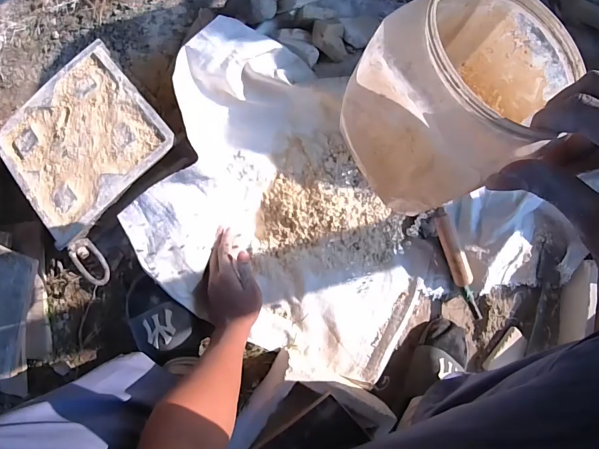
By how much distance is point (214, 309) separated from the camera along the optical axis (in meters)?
0.62

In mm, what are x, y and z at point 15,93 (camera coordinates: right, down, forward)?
(-563, -285, 655)

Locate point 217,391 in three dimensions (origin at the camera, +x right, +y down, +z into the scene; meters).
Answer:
(-0.092, 0.188, 0.432)

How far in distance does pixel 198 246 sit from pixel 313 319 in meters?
0.22

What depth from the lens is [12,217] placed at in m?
0.65

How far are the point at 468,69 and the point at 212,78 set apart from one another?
0.42 m

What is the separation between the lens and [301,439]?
1.761ft

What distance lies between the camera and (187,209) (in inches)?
22.31

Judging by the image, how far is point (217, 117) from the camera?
2.105ft

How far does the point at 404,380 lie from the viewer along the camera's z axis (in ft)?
2.20

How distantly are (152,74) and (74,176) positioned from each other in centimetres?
26.2

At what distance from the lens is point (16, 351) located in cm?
55.4

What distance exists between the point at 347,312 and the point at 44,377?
553 millimetres

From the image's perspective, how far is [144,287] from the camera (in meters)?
0.62

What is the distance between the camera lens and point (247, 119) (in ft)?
2.20

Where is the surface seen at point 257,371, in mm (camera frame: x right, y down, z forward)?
(-67, 237, 632)

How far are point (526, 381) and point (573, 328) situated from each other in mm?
410

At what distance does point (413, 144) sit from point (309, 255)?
1.471 ft
